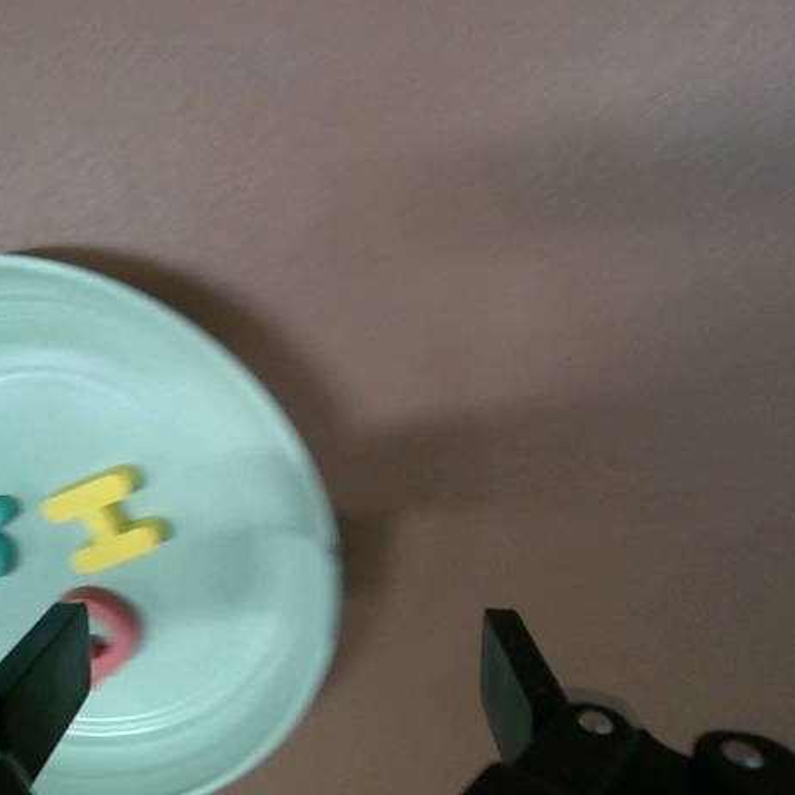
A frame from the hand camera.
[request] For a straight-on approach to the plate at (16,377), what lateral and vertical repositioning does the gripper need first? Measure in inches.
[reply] Needs 3.6 inches left and 2.4 inches up to point at the plate.
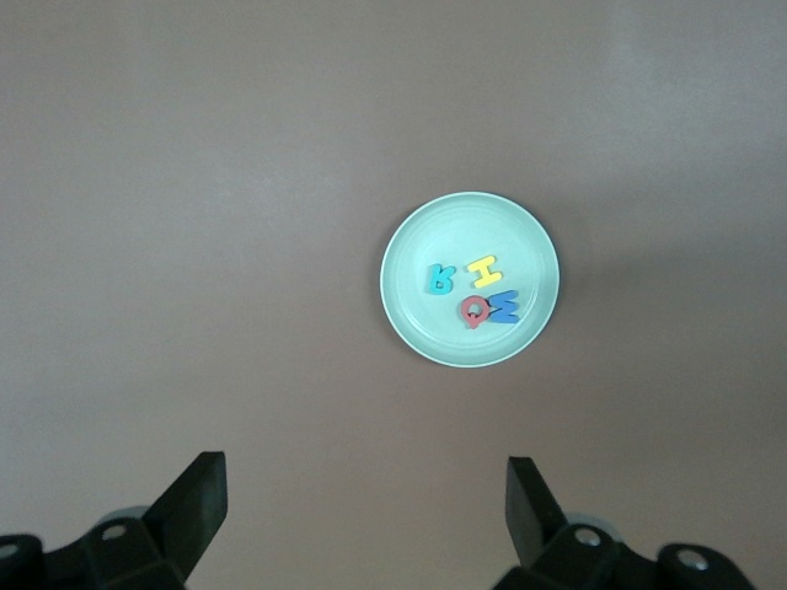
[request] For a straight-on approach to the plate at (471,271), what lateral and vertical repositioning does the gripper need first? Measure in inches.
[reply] Needs 3.7 inches right and 2.4 inches up to point at the plate.
